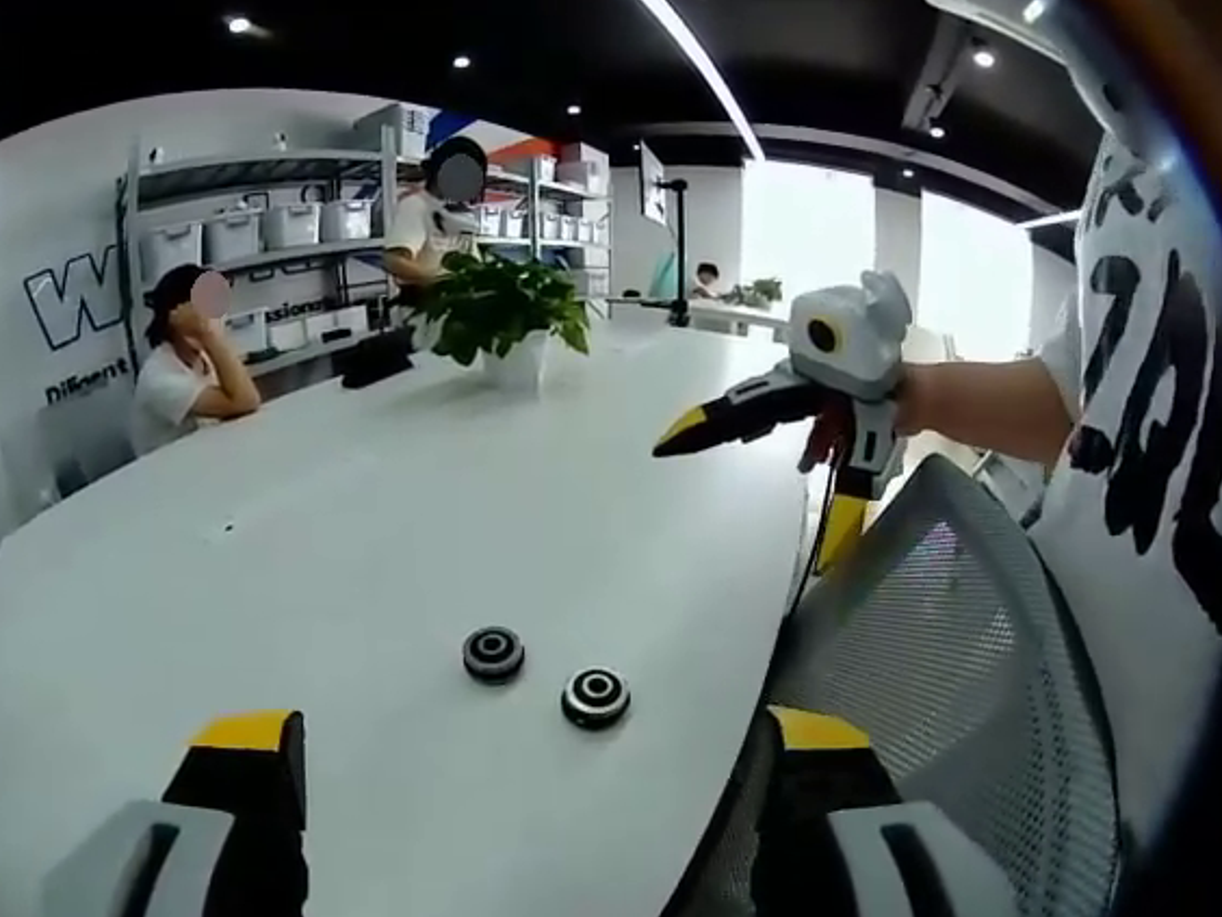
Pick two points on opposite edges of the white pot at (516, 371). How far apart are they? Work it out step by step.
True span ≈ 12.8 cm
Opposite edges: (483, 357), (544, 363)
Span in the image = √((544 - 483)² + (363 - 357)²) = 61 px
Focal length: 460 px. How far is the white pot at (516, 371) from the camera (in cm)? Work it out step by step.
Distance from the camera = focal length · true span / span in the image = 460 · 12.8 / 61 = 96.5 cm
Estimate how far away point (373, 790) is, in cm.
22.8
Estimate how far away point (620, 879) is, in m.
0.184
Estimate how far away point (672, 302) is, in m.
1.930
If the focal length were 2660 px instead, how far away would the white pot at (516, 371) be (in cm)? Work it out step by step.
Distance from the camera = focal length · true span / span in the image = 2660 · 12.8 / 61 = 558.2 cm
